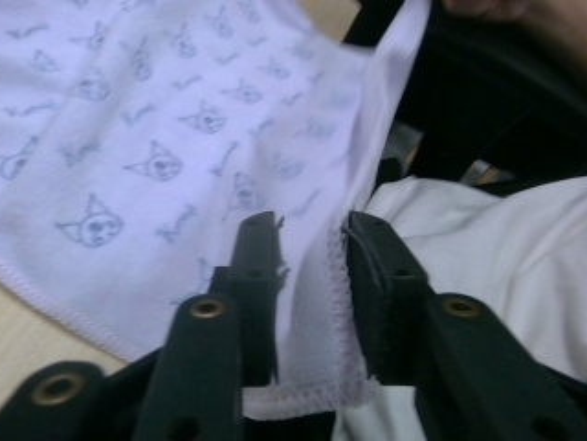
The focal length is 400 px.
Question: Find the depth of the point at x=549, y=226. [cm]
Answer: 28.8 centimetres

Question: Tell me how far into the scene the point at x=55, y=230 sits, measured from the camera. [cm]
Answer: 17.2 centimetres

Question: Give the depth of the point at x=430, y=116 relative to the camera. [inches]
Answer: 19.6 inches

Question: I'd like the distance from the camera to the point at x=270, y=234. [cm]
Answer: 9.8 centimetres

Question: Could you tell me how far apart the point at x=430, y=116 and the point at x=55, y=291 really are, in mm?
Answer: 459 millimetres

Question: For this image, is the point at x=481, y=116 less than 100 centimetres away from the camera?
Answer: Yep

